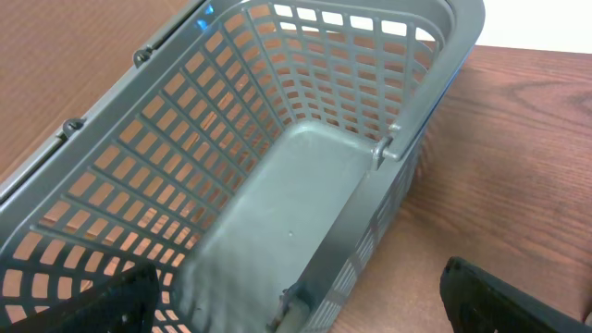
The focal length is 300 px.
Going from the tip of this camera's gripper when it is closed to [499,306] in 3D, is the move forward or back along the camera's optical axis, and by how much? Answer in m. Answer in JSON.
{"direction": "back", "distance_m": 0.026}

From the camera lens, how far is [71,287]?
0.316 meters

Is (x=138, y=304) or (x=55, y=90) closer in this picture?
(x=138, y=304)

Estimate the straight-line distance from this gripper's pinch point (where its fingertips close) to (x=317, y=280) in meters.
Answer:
0.063

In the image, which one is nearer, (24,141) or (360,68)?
(360,68)

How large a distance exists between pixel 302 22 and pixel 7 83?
367 millimetres

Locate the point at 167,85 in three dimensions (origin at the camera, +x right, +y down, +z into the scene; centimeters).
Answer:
(-15.0, -9.4, 34.2)

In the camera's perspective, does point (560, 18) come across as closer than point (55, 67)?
No

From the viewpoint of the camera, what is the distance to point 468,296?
0.081 meters

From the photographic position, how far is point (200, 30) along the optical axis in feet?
1.130

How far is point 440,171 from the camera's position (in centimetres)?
44.7

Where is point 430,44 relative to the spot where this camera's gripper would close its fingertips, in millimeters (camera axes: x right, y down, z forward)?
(124, -148, 184)

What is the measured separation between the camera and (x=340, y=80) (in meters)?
0.401

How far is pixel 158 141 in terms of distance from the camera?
1.157 ft

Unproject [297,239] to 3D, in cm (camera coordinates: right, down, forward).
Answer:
(-0.2, 10.5, 43.9)

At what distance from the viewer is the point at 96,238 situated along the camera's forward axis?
13.08 inches

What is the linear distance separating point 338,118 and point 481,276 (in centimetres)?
40.2

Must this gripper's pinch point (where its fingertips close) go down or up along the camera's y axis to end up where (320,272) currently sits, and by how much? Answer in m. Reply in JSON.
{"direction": "down", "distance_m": 0.020}

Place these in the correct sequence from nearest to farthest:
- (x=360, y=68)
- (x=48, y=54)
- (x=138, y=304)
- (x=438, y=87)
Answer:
1. (x=138, y=304)
2. (x=438, y=87)
3. (x=360, y=68)
4. (x=48, y=54)

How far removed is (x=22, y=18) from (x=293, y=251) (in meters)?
0.447

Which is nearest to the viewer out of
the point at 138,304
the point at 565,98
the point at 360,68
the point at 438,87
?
the point at 138,304

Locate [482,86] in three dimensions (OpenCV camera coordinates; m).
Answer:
(0.306, -0.135, 0.497)

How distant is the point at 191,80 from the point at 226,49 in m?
0.062

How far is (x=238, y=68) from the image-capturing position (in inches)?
15.81

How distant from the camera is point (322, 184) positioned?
467 mm

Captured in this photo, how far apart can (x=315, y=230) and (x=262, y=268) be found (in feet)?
0.311

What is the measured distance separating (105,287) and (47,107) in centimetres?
45.5
